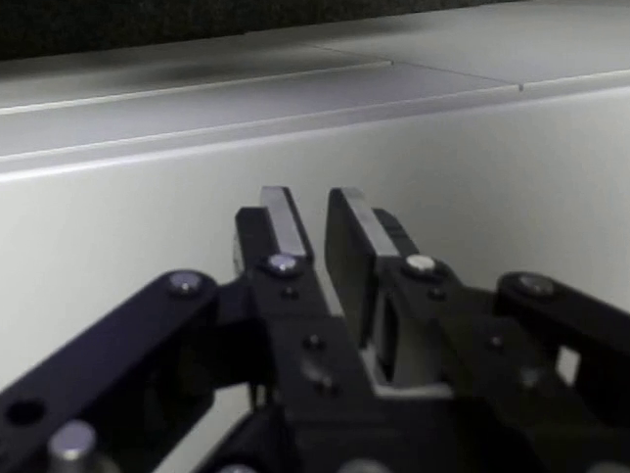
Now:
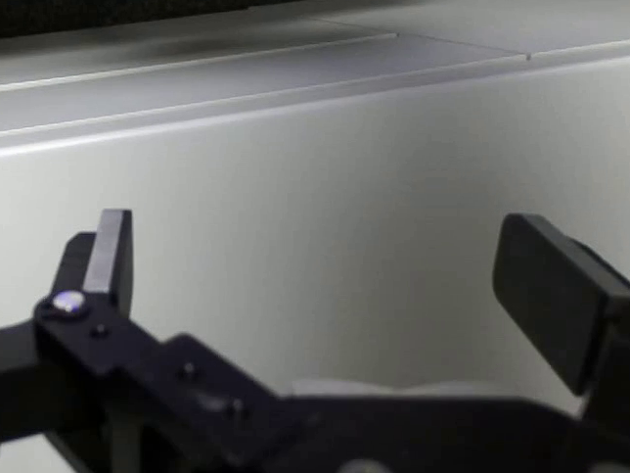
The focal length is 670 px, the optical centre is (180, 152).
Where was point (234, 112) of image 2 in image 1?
[231, 139]
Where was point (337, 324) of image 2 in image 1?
hidden
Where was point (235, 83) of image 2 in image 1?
[232, 110]
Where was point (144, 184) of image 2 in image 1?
[141, 212]
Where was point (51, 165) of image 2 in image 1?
[50, 191]
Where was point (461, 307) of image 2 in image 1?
hidden
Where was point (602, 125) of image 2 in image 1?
[594, 155]
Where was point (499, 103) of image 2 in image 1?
[492, 133]
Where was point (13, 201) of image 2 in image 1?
[11, 226]
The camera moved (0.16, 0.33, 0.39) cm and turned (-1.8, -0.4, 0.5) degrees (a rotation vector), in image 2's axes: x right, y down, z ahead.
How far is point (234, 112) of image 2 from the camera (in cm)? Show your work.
Same point in image 1: (231, 139)
Lens distortion: small
Corrected for the turn = (231, 139) rotated by (1.8, 0.4, -0.5) degrees = (236, 117)
Parallax in y = 117 - 112 = 5 px, too small to triangulate
Depth by eye ≈ 38.7 cm
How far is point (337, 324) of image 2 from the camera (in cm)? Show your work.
Same point in image 1: hidden, so can't triangulate
Depth by eye ≈ 42.8 cm
